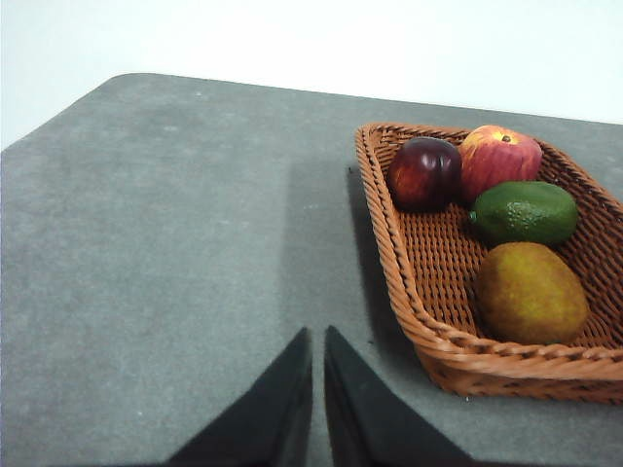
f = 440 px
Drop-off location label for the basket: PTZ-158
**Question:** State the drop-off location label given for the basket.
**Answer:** The drop-off location label for the basket is PTZ-158.

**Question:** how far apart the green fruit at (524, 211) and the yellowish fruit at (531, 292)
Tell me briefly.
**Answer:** approx 101 millimetres

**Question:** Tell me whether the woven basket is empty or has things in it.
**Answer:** The woven basket has things in it.

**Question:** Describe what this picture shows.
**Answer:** A brown woven basket holding a dark red fruit, a red and yellow fruit, a green fruit and a yellow-brown fruit sits on a grey surface, with the dark tips of a gripper at the bottom edge.

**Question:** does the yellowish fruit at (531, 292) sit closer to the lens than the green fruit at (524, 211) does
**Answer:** Yep

